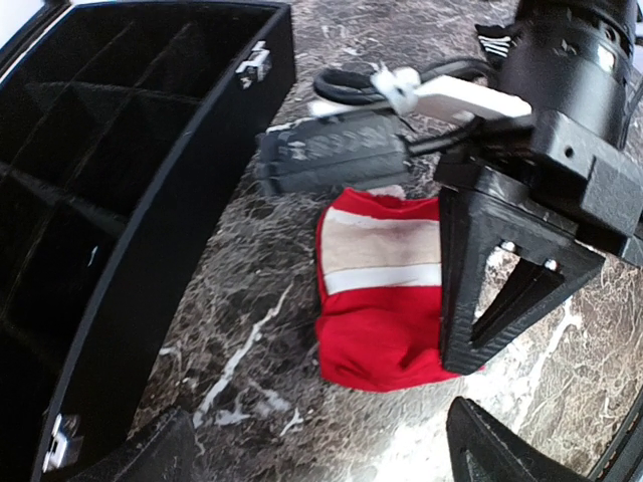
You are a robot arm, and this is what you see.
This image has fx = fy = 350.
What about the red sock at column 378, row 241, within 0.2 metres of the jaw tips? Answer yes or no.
Yes.
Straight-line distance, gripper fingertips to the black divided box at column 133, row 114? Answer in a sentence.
Measured at the fingertips, my distance to the black divided box at column 133, row 114 is 216 millimetres.
